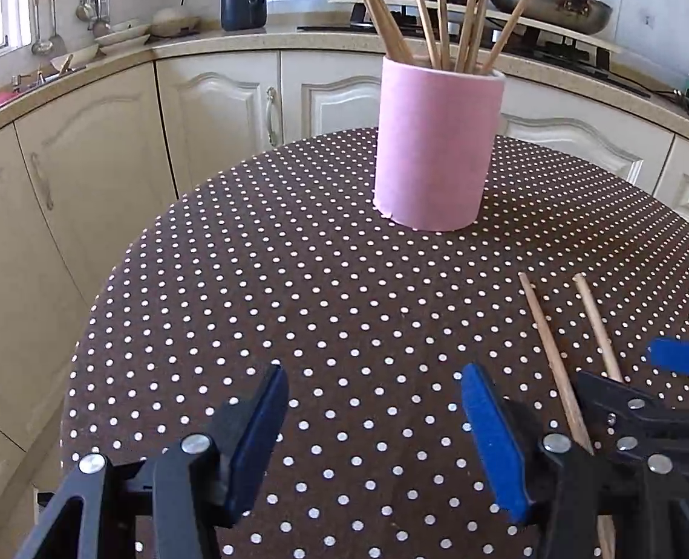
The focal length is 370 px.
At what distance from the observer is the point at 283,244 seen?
0.782 feet

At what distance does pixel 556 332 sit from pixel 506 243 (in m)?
0.083

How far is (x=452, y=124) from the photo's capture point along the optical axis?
7.94 inches

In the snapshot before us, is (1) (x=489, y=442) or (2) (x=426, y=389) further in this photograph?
(2) (x=426, y=389)

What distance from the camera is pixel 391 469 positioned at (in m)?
0.132

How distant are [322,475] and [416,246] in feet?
0.515

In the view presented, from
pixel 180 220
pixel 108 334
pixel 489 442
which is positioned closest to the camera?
pixel 489 442

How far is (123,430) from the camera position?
0.450ft

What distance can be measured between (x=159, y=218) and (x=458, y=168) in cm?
22.2

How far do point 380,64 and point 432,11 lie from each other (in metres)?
0.213

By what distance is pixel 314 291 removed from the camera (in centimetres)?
20.8

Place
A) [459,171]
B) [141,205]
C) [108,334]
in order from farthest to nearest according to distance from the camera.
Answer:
[141,205] → [459,171] → [108,334]

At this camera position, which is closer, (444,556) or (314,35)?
(444,556)

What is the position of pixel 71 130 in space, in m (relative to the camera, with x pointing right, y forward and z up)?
(-0.636, 0.635, 0.337)

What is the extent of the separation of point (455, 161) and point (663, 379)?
0.620ft

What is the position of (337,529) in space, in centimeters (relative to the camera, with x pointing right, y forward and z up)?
(-0.4, 11.3, -9.0)

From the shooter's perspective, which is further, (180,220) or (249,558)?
(180,220)

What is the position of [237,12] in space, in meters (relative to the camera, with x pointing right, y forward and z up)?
(-0.338, 0.870, 0.792)

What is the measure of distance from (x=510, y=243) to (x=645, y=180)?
58.2cm

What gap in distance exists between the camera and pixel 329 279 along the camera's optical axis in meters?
0.214

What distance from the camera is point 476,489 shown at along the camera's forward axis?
0.123 metres

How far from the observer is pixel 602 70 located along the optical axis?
649mm

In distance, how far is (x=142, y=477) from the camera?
68mm
